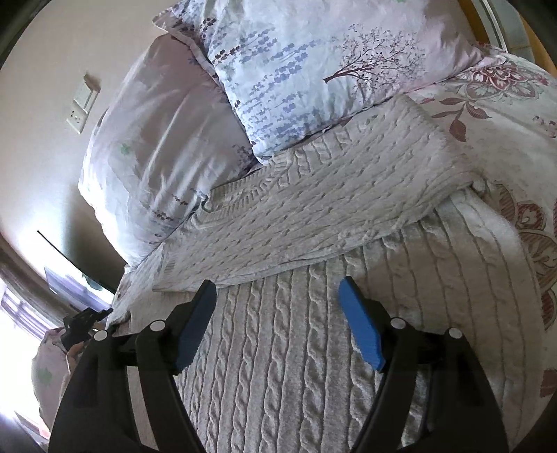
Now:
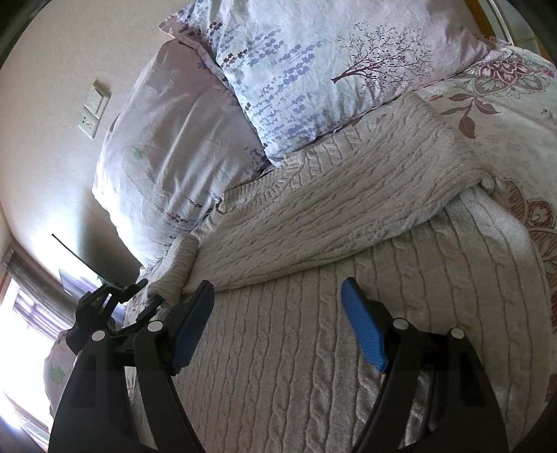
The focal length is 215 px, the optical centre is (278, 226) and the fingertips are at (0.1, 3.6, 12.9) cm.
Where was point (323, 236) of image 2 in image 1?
[312, 235]
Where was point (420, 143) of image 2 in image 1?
[411, 145]
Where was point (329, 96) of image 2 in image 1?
[320, 96]
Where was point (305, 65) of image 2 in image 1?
[297, 64]
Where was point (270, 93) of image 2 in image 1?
[260, 91]
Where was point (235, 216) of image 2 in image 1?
[222, 215]
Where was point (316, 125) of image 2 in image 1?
[306, 125]
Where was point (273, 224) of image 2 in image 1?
[260, 223]
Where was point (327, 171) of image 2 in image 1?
[316, 170]
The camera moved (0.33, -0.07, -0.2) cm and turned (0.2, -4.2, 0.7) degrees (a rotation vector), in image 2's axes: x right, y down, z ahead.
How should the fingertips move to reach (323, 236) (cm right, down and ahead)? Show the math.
Same point in image 1: (312, 235)
Lens distortion: small
Without the rotation = (312, 235) rotated by (-0.2, 4.2, -0.7) degrees = (328, 235)
Parallax in x = 328 − 323 = 5 px, too small to triangulate
Depth by eye ≈ 16.4 cm
Right of the camera = (x − centre x) × depth ÷ focal length = (323 − 278) × 16.4 ÷ 215 = 3.4 cm
Down from the camera = (y − centre y) × depth ÷ focal length = (236 − 226) × 16.4 ÷ 215 = 0.8 cm
Offset = (right, down, depth) − fingertips = (3.4, 0.8, 16.4) − (0.1, 3.6, 12.9) = (3.3, -2.8, 3.5) cm
Would closing now pinch that exact spot? no
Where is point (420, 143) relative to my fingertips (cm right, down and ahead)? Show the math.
Same point in image 1: (411, 145)
Lens distortion: too large to triangulate
Depth by eye ≈ 13.1 cm
Right of the camera ≈ 11.1 cm
Down from the camera ≈ -6.4 cm
Offset = (right, down, depth) − fingertips = (11.1, -6.4, 13.1) − (0.1, 3.6, 12.9) = (11.0, -10.0, 0.2) cm
Would closing now pinch that exact spot? no
